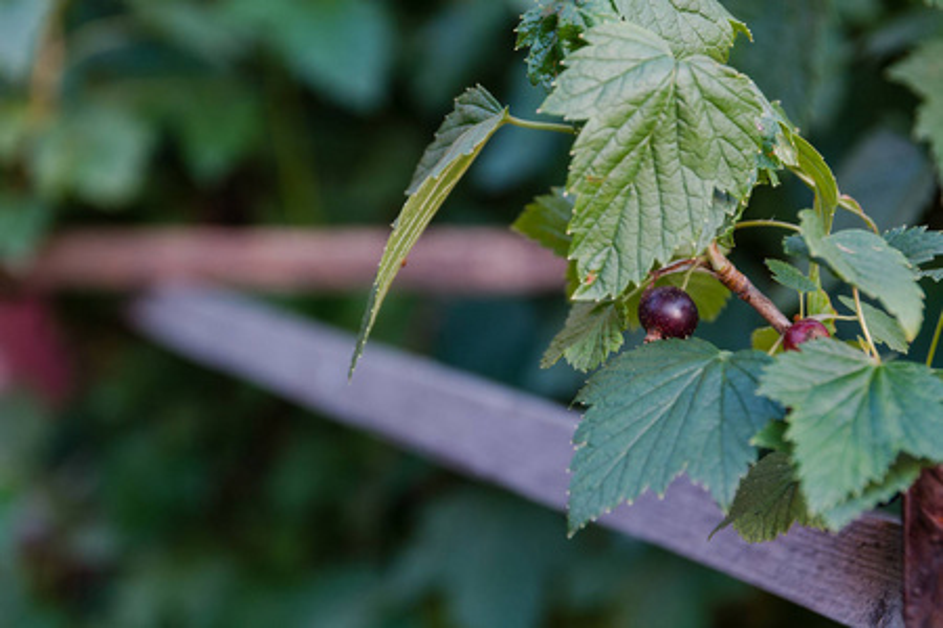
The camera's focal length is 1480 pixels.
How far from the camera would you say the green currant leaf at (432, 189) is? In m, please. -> 0.296 metres
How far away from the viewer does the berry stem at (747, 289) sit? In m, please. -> 0.294 metres
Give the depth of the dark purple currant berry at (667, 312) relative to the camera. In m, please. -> 0.294 metres
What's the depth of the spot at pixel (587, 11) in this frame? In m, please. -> 0.289 metres
